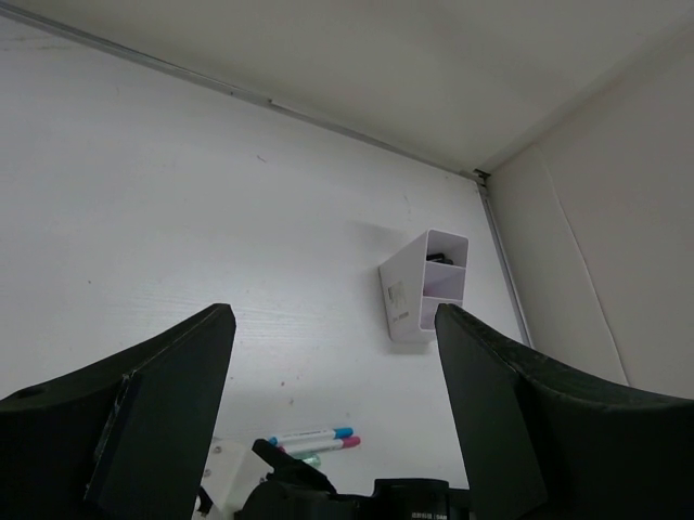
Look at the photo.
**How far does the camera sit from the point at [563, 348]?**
89.7 centimeters from the camera.

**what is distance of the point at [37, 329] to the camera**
44.1 centimeters, roughly.

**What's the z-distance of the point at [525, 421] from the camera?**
Somewhere near 7.6 centimeters.

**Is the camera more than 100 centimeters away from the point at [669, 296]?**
No.

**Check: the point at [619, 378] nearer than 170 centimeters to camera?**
Yes.

